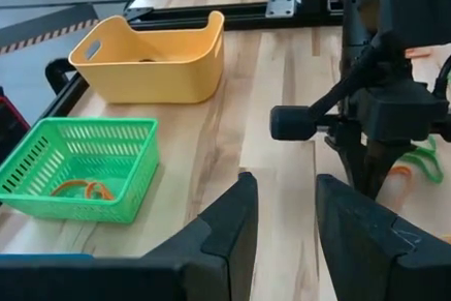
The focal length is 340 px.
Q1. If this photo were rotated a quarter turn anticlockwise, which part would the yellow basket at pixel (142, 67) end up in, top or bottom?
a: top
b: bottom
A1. b: bottom

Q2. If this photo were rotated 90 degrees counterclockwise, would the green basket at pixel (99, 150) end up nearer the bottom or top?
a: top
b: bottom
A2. b: bottom

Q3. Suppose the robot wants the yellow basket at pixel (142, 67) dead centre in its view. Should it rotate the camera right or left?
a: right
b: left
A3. b: left

